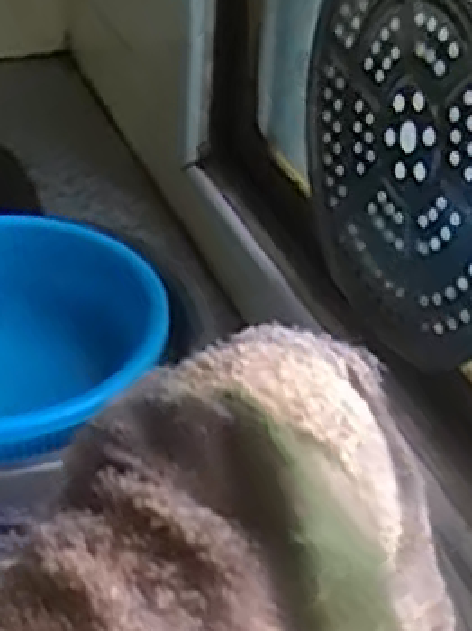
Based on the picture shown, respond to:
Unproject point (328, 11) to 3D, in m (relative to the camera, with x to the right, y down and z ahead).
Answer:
(0.063, -0.209, 0.717)

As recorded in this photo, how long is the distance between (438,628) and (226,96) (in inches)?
27.44

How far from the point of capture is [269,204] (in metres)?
0.918

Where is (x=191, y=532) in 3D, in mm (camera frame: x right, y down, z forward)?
(-6, 31, 141)

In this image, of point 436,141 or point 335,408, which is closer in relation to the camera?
point 335,408

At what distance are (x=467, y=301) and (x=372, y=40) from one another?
0.191 m

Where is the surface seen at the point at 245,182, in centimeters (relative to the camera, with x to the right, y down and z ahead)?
(0.8, -12.2, 94.0)

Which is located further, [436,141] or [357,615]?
[436,141]

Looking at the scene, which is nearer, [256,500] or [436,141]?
[256,500]

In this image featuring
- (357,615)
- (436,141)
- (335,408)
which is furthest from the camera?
(436,141)

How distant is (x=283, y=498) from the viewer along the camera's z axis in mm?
139

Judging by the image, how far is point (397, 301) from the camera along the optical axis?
26.23 inches

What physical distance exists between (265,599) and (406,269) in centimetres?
53.1

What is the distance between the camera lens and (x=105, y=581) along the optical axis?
0.141 meters

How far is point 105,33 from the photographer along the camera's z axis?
1.451m

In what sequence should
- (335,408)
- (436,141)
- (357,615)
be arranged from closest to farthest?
(357,615)
(335,408)
(436,141)

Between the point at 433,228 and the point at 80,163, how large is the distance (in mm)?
703

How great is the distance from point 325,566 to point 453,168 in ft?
1.585

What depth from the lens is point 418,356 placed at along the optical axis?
25.45 inches

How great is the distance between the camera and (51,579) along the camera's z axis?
0.144 m

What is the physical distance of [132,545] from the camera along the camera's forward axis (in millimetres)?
144

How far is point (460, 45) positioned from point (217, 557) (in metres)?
0.485

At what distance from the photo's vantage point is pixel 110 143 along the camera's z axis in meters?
1.234
